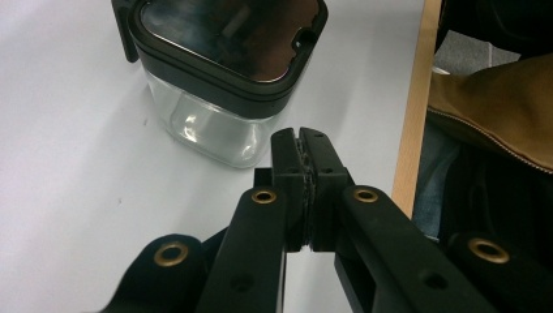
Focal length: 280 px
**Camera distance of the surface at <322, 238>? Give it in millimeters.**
about 84 mm

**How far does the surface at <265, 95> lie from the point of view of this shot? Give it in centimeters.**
about 11 cm

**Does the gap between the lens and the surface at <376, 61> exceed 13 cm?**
yes

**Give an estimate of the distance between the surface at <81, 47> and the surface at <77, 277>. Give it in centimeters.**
about 16 cm

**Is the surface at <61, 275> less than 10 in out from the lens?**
yes

